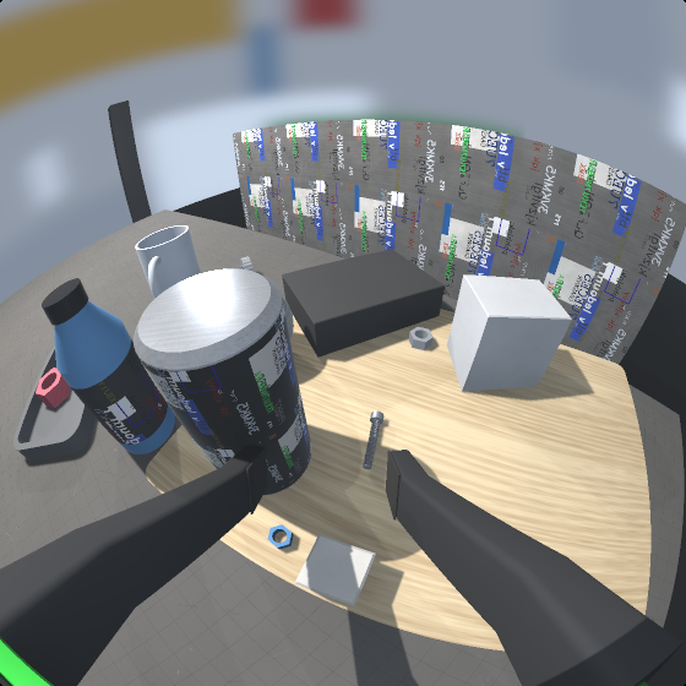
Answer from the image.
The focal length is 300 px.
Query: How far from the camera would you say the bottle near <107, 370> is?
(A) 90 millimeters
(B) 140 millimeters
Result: B
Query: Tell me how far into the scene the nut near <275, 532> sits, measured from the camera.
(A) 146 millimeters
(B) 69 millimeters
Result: A
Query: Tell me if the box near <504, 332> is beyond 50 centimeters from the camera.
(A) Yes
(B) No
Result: B
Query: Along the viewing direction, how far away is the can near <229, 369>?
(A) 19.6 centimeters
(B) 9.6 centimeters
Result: B
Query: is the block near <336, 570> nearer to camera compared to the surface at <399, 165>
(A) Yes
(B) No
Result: A
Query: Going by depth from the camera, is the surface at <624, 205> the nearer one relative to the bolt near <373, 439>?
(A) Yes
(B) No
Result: B
